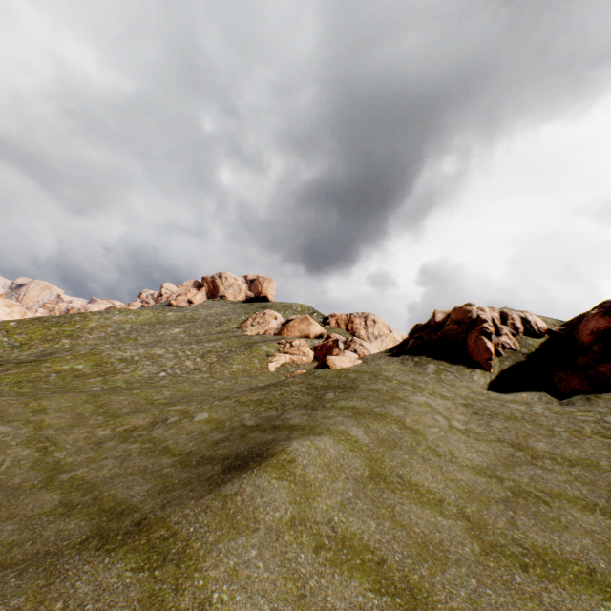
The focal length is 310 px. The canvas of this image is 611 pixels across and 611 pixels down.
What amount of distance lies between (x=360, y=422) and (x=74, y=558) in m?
9.46

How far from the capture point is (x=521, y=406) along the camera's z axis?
16953mm

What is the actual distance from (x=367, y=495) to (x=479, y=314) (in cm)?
2169

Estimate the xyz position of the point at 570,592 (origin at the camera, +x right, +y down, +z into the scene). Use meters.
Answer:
(5.01, 5.43, 5.78)

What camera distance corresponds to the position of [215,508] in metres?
6.88

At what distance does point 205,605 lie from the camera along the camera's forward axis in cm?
482

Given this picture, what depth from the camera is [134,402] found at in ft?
69.8

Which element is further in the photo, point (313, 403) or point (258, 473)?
point (313, 403)

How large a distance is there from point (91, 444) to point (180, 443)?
468 centimetres

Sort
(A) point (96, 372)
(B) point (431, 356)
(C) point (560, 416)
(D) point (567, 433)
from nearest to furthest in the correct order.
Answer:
(D) point (567, 433), (C) point (560, 416), (B) point (431, 356), (A) point (96, 372)

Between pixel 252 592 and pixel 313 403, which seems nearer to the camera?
pixel 252 592

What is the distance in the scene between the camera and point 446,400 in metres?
17.1

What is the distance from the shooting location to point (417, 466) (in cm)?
993

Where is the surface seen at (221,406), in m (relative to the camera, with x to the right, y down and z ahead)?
(-5.20, 6.27, 19.03)

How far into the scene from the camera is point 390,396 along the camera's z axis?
16.2 metres

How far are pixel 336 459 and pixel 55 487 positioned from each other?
916 cm

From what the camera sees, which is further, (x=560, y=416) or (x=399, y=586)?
(x=560, y=416)

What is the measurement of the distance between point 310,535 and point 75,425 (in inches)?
633

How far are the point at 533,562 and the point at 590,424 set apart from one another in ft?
36.9

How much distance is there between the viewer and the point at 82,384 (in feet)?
95.3

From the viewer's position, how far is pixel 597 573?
6.19 metres

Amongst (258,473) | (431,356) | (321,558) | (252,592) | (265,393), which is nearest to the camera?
(252,592)

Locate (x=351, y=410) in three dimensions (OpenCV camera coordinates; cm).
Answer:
(212, 483, 1399)
